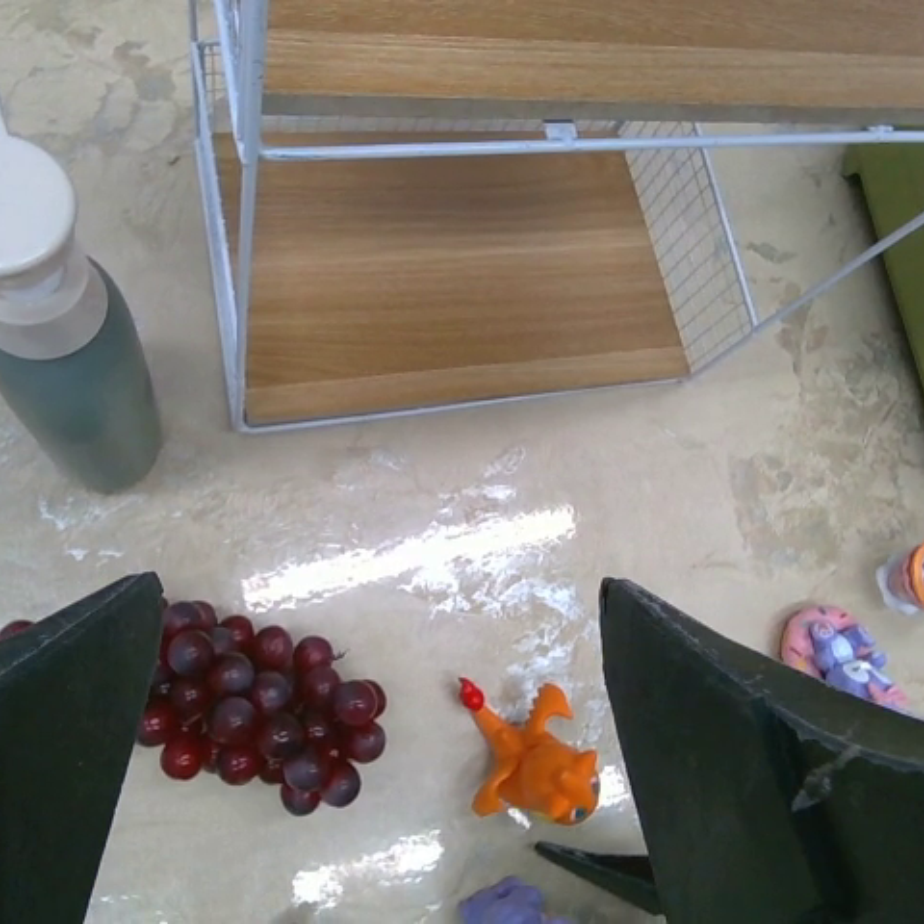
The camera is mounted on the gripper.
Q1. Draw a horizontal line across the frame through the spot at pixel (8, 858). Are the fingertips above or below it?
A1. above

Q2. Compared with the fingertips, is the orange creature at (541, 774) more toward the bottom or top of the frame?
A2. bottom

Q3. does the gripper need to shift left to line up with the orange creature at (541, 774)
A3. no

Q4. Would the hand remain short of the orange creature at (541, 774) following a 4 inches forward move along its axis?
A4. no

